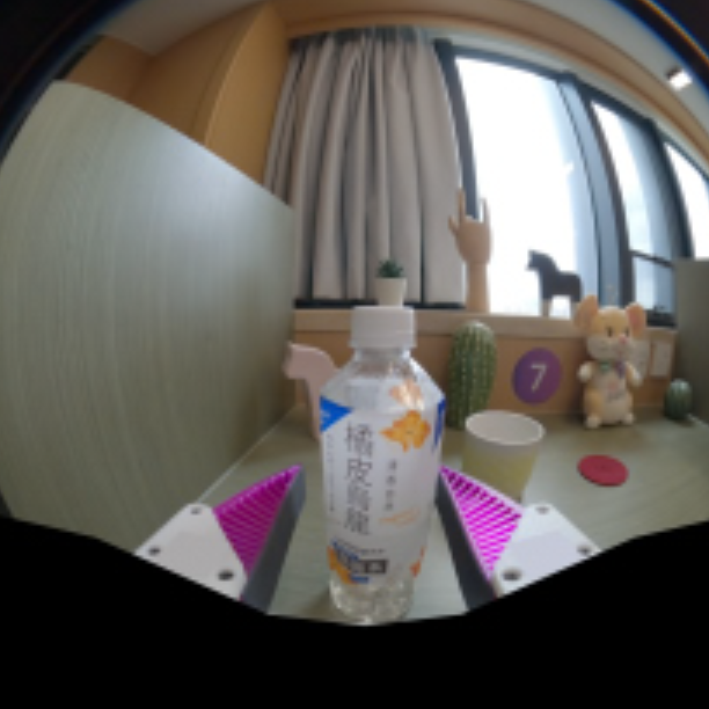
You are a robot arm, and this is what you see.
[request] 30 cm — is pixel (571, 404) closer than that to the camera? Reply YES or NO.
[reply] NO
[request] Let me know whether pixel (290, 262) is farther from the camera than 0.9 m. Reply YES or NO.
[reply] NO
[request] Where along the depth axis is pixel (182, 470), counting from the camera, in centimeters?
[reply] around 27.3 cm
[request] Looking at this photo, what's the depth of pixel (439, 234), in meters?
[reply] around 0.817 m
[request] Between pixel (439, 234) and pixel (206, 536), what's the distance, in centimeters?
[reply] around 89.6 cm
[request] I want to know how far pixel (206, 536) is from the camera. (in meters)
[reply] around 0.077 m
